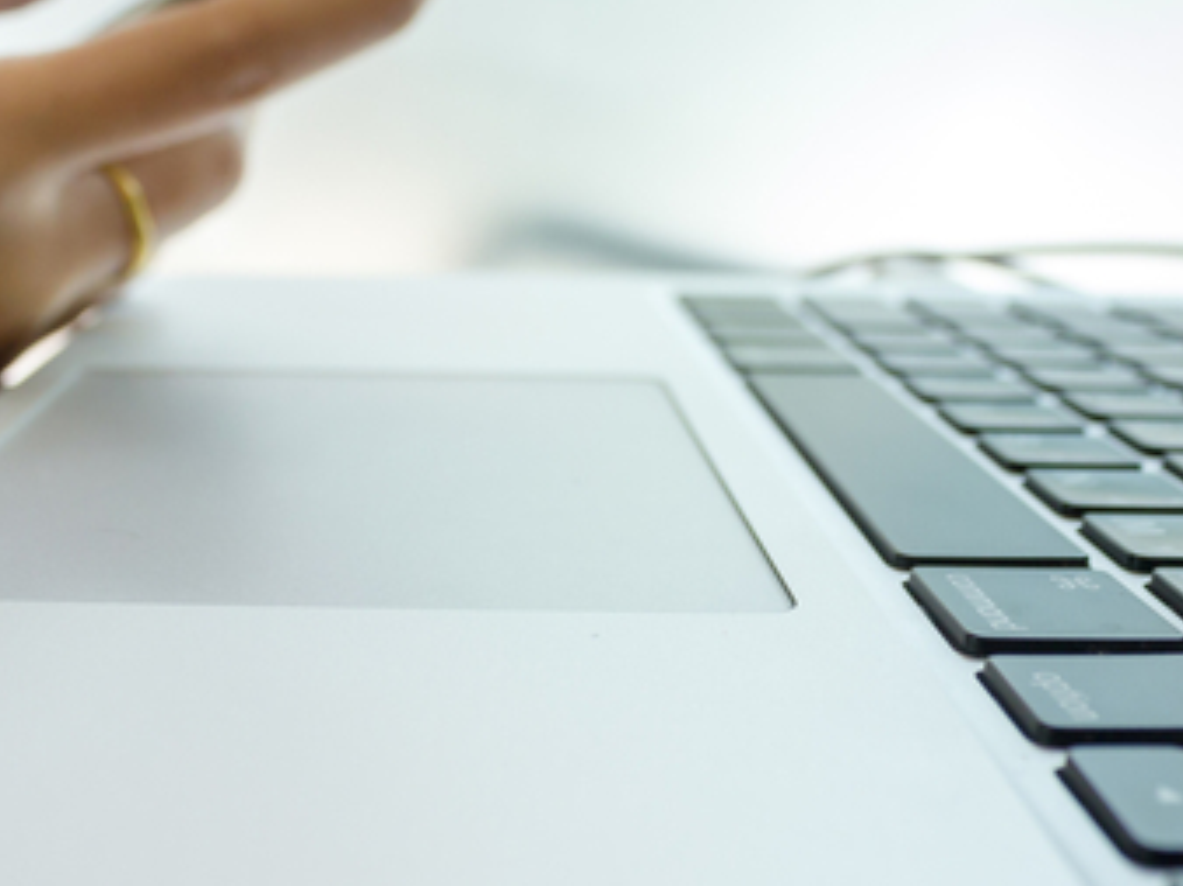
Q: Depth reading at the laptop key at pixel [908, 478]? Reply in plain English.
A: It's about 19.2 cm away.
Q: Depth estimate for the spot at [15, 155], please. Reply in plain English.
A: Roughly 21.6 cm from the viewpoint.
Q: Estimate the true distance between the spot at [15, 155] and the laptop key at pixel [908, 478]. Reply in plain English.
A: approx 12.4 cm
